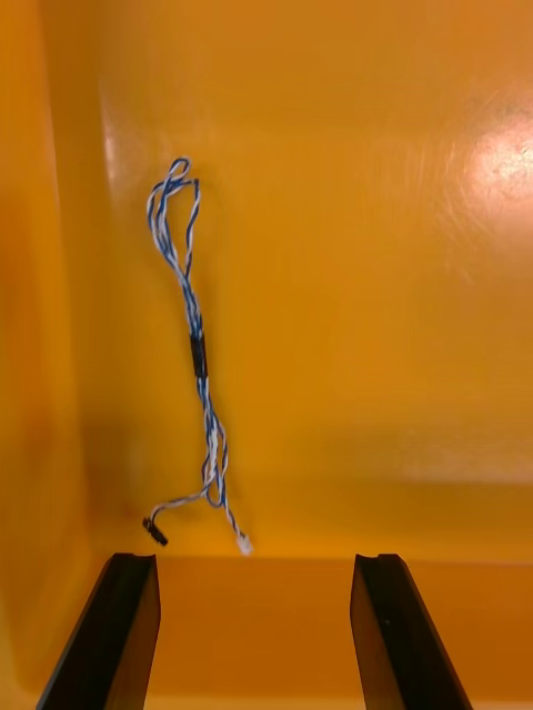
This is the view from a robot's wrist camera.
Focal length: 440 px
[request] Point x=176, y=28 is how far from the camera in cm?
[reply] 15.2 cm
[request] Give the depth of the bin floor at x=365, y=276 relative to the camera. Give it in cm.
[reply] 17.7 cm
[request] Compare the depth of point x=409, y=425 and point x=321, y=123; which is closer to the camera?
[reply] point x=321, y=123
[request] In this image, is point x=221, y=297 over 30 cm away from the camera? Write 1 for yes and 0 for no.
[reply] 0
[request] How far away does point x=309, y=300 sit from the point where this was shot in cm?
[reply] 18.0 cm
